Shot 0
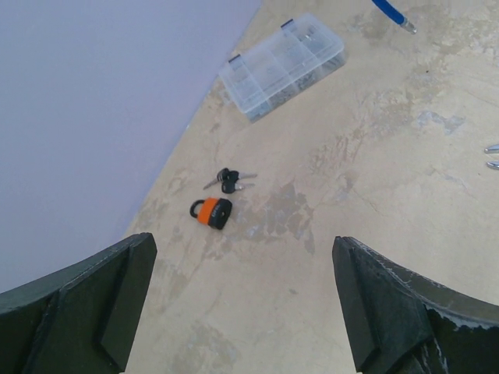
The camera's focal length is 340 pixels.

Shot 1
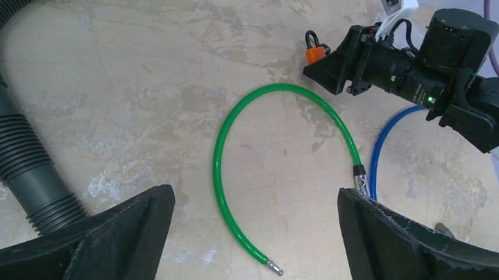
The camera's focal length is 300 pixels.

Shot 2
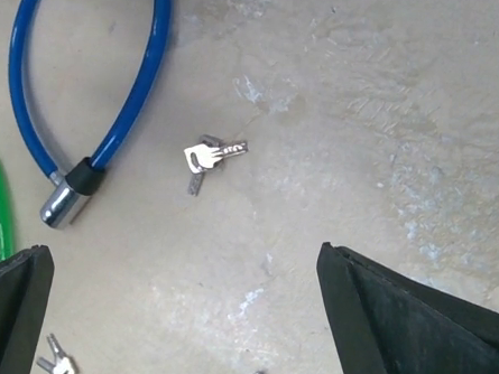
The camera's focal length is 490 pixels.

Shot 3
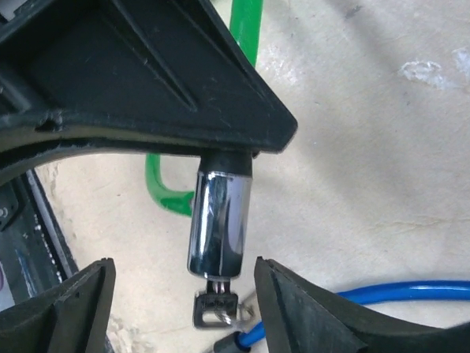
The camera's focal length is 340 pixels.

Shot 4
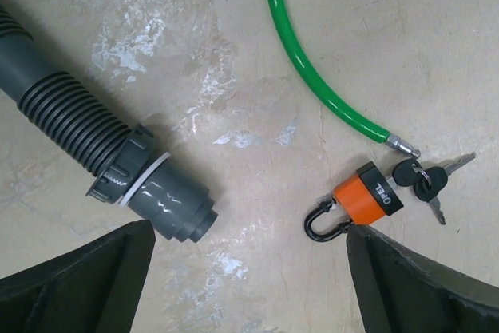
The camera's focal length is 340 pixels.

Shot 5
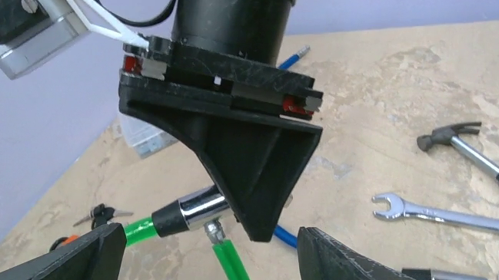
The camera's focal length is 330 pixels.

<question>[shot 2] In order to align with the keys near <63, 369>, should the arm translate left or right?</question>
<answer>left</answer>
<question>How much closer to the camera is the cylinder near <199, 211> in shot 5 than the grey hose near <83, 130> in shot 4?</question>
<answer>4.9 centimetres</answer>
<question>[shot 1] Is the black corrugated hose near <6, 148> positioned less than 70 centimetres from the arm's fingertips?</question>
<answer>yep</answer>
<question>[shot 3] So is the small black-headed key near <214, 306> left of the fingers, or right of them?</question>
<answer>right</answer>
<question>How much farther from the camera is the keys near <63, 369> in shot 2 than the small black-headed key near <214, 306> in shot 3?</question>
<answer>24.4 centimetres</answer>
